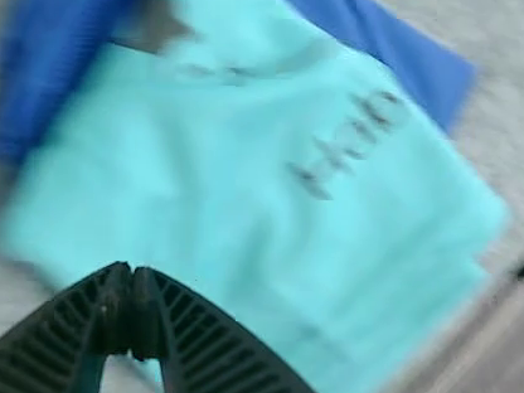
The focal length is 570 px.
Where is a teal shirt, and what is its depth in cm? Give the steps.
Pixel: (238, 154)
Edge pixels: (85, 81), (450, 314)
Size in the image = √((450 − 85)² + (314 − 81)²) = 433 px
True size ≈ 16.7 cm
Distance = focal length × true size / size in the image = 570 × 16.7 / 433 = 22.0 cm
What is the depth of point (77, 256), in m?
0.217
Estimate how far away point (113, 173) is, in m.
0.218
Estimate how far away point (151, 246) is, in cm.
22.2
